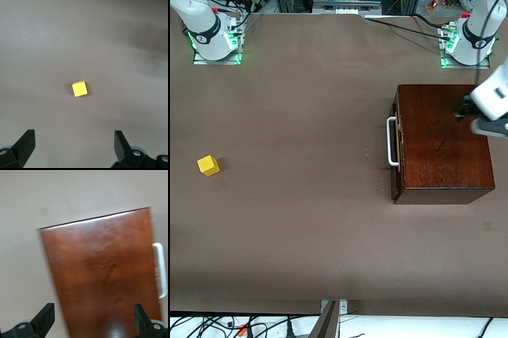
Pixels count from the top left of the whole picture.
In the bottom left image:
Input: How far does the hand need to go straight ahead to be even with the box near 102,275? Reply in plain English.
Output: The approach depth from the fingertips to the box near 102,275 is about 6.3 in.
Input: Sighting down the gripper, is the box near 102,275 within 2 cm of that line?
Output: yes
